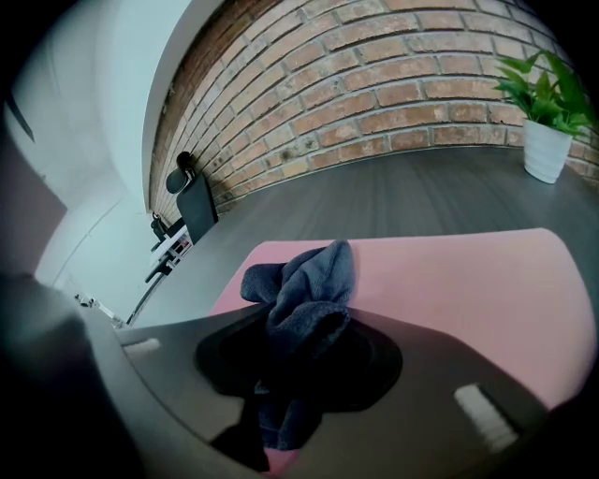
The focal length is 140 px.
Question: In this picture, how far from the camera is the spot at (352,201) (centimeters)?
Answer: 22.8cm.

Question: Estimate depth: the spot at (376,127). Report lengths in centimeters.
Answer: 28.6cm.

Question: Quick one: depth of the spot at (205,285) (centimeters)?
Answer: 23.0cm.

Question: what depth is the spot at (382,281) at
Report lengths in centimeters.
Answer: 11.3cm.

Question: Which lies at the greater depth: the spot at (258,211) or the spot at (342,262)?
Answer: The spot at (258,211).

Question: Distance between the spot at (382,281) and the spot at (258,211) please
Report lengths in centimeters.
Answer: 35.2cm.

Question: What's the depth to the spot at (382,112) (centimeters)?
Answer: 25.5cm.

